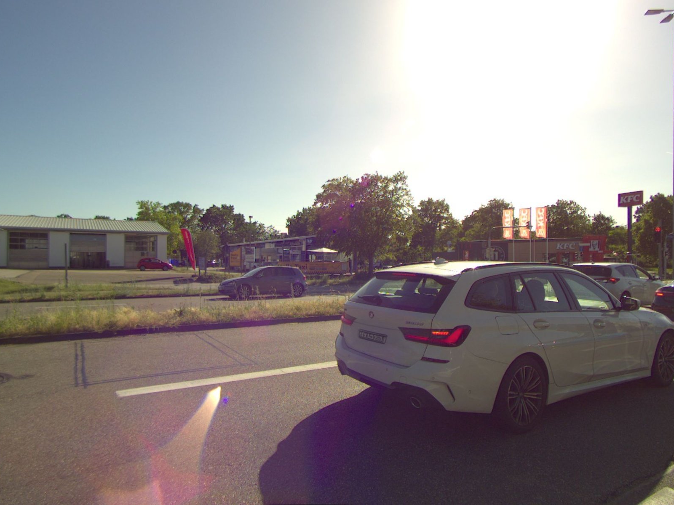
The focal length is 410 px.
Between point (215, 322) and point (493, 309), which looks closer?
point (493, 309)

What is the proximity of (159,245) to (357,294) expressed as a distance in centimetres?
5479

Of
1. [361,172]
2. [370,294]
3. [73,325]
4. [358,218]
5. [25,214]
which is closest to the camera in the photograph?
[370,294]

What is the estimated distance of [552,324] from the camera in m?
4.02

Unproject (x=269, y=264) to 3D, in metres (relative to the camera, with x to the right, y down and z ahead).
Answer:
(-5.60, 0.93, 33.95)

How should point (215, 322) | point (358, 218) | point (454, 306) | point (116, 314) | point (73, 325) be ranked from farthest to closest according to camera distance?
point (358, 218) > point (215, 322) > point (116, 314) > point (73, 325) > point (454, 306)

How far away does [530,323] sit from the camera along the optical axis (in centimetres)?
388

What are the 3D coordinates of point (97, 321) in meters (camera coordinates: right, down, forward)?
(-4.56, 1.26, 7.63)

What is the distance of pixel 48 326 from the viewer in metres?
7.09

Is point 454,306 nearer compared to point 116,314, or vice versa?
point 454,306

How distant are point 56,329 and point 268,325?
388 centimetres

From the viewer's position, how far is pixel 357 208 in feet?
111

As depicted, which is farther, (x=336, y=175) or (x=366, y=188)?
(x=366, y=188)

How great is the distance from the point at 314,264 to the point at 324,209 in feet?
16.6

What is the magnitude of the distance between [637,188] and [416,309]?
3792 inches

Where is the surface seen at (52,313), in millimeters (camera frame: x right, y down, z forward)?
(-5301, 1085, 7430)

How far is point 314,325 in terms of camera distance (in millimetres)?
8881

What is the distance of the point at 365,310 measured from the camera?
3852 mm

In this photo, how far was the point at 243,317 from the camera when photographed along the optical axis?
29.5 ft

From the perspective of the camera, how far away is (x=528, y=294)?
4394mm

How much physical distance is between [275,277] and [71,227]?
4071 cm

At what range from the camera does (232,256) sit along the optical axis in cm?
3504

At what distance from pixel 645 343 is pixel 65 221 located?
191 ft
